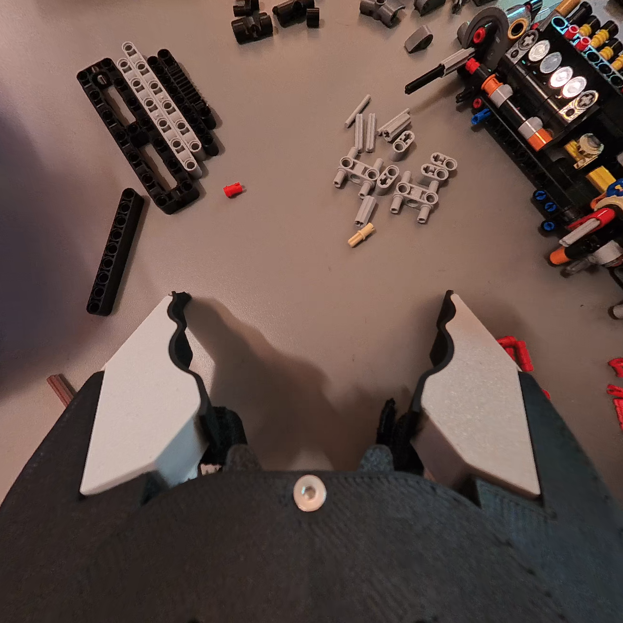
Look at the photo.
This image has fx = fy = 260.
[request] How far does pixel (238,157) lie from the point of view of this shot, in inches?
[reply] Its depth is about 6.1 inches.
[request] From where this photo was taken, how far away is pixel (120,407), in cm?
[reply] Around 6.9 centimeters.
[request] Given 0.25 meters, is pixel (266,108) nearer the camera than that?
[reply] Yes.
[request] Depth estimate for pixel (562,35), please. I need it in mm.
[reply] 125 millimeters, roughly.
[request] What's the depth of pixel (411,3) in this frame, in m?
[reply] Roughly 0.171 meters from the viewpoint.
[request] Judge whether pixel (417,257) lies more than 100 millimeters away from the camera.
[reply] Yes.
